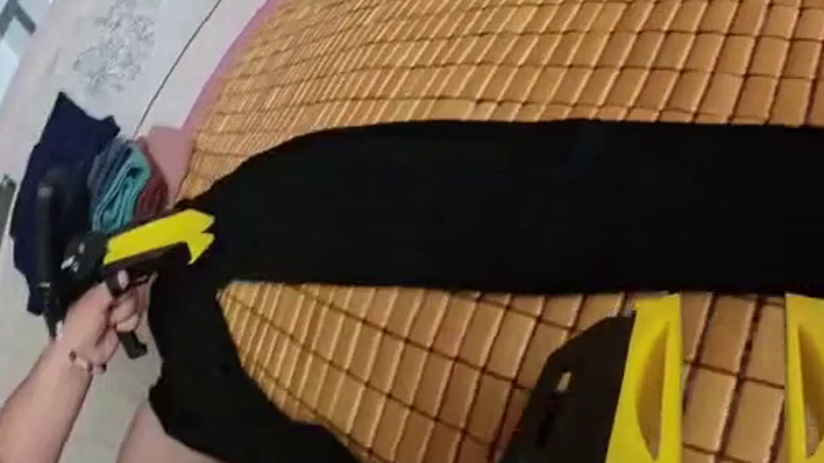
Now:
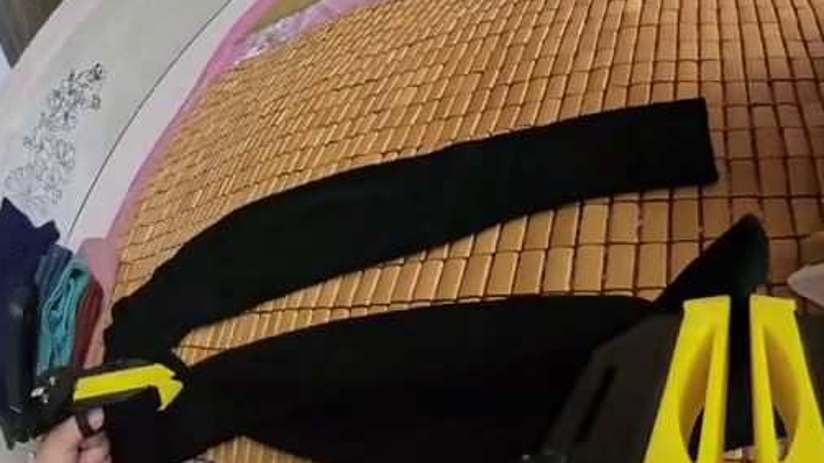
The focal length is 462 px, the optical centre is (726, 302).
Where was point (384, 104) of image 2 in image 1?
[491, 24]
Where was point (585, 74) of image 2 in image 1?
[782, 44]
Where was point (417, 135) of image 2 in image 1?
[525, 84]
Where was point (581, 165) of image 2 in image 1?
[766, 222]
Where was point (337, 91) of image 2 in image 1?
out of view
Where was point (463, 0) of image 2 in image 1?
out of view
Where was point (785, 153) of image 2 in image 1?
out of view
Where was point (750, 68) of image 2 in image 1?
out of view
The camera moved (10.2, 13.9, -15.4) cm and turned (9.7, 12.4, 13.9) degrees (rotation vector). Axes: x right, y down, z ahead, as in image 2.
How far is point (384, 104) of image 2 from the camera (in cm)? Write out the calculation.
Same point in image 1: (491, 24)
Lens distortion: too large to triangulate
Depth by eye ≈ 53.1 cm
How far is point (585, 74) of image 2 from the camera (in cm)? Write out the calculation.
Same point in image 1: (782, 44)
Lens distortion: too large to triangulate
Depth by eye ≈ 52.3 cm
